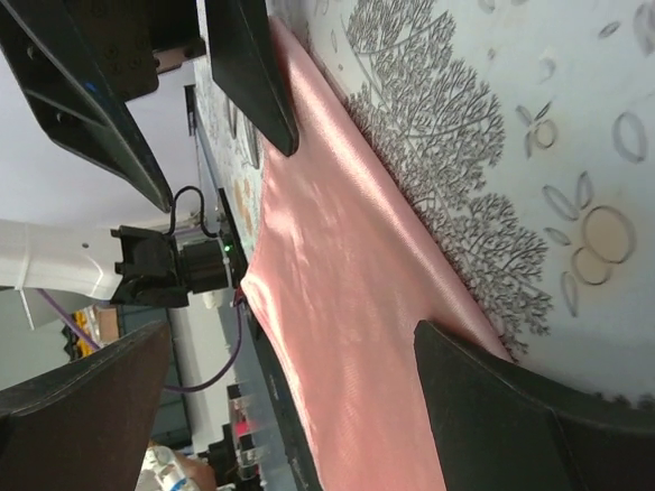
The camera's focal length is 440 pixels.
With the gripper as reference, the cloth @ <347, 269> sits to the right.
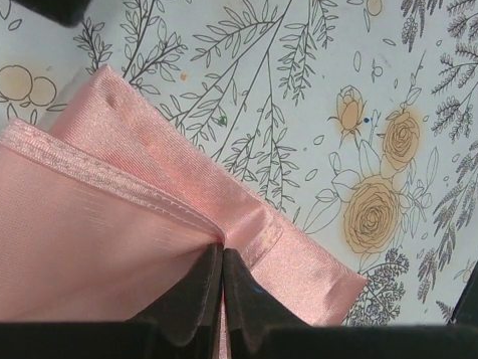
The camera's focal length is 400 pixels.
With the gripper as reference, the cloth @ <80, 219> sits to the left.
